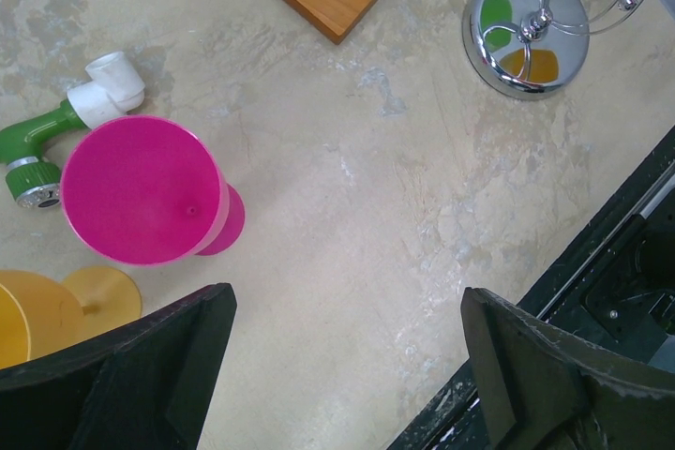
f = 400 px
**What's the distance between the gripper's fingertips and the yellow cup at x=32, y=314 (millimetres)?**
183 millimetres from the fingertips.

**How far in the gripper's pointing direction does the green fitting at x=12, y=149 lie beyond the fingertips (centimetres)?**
I'd say 18.8 centimetres.

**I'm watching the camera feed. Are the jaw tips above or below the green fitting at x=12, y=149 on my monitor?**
The jaw tips appear below the green fitting at x=12, y=149 in the photo.

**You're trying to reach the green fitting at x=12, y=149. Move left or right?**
Going by the photo, left.

